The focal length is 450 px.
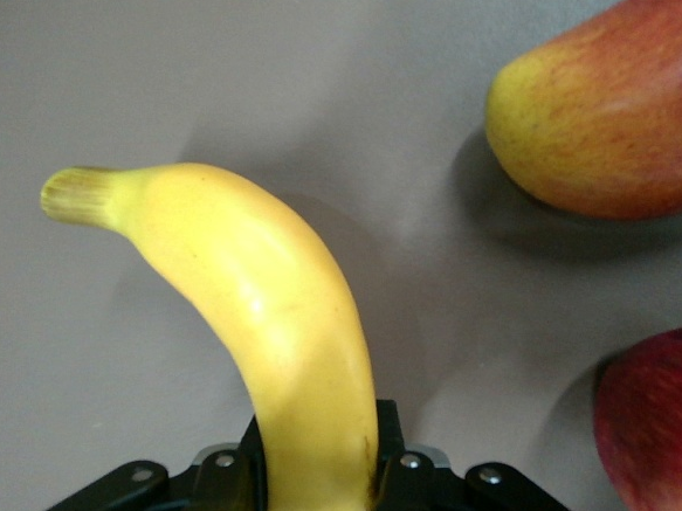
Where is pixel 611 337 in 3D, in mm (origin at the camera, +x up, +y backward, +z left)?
(-30, -159, -98)

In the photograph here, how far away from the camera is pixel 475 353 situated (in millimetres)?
169

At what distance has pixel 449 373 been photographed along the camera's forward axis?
0.562 ft

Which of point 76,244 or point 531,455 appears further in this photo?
point 76,244

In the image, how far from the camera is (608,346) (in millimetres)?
159

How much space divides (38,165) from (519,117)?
199 mm

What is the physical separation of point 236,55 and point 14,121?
0.351 feet

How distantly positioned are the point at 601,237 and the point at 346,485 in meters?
0.121

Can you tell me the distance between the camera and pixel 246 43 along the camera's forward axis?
0.182m

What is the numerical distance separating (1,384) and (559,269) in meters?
0.250

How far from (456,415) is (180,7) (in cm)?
19.6

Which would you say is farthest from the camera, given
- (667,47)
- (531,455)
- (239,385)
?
(239,385)

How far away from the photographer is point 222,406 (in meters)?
0.191

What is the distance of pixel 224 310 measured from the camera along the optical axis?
0.383ft

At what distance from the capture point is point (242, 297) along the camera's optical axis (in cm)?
11.4

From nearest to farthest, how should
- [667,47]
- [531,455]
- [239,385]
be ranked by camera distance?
[667,47], [531,455], [239,385]

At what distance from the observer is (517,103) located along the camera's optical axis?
12.7 cm

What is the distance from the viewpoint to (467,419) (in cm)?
17.1

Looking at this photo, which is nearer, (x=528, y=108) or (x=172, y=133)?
(x=528, y=108)

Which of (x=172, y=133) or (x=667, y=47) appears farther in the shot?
(x=172, y=133)

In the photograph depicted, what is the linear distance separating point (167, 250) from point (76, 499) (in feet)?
0.198

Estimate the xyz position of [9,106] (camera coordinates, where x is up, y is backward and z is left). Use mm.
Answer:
(65, -205, 146)

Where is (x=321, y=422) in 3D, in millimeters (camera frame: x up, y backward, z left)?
(-43, -115, 5)
